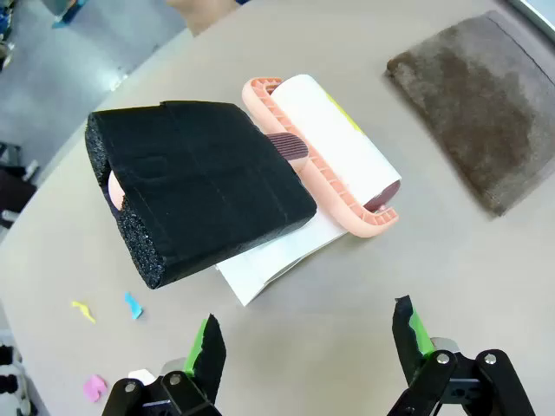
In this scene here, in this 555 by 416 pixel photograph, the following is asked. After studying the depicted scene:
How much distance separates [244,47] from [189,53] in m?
0.062

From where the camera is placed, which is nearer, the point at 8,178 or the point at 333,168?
the point at 333,168

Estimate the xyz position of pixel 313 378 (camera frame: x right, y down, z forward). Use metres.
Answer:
(0.028, 0.131, 0.225)

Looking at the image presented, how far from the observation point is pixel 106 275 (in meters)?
0.275

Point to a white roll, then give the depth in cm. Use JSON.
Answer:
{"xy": [334, 139], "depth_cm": 19.4}

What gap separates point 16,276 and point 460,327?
0.494 m

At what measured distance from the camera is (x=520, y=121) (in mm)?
213

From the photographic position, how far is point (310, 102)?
0.660 feet

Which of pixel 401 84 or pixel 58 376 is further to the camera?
pixel 58 376

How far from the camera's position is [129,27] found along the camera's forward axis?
4.657 ft

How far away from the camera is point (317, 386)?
0.731 ft

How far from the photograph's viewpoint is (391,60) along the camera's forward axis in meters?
0.240

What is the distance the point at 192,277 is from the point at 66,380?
0.221 m

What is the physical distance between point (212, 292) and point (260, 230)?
146 mm

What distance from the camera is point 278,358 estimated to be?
9.17 inches

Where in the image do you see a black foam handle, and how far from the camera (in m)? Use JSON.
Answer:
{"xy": [195, 185], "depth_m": 0.120}

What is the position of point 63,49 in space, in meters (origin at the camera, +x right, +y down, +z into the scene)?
(-1.412, -1.077, 1.533)

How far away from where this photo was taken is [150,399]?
0.258ft

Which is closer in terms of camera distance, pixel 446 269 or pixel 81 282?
pixel 446 269
